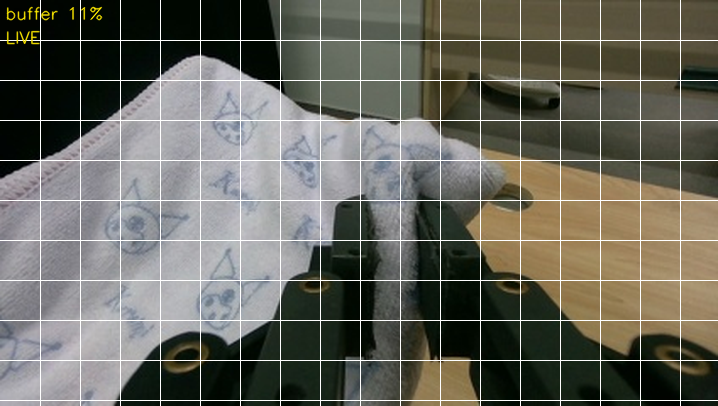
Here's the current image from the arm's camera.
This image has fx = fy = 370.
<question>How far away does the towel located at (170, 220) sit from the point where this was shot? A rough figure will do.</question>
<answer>5 inches.</answer>
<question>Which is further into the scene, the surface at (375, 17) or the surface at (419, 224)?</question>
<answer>The surface at (375, 17).</answer>
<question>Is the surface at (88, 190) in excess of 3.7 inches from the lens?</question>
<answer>Yes.</answer>
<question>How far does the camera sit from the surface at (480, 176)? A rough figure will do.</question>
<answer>4 inches.</answer>
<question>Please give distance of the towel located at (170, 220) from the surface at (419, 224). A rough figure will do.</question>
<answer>4 inches.</answer>
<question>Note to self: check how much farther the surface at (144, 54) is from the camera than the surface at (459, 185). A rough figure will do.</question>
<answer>42 inches.</answer>
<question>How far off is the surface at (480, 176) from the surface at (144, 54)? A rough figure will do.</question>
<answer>53 inches.</answer>
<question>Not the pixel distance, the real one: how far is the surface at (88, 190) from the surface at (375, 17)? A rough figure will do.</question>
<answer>56 inches.</answer>
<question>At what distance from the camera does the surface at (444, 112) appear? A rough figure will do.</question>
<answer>68 inches.</answer>
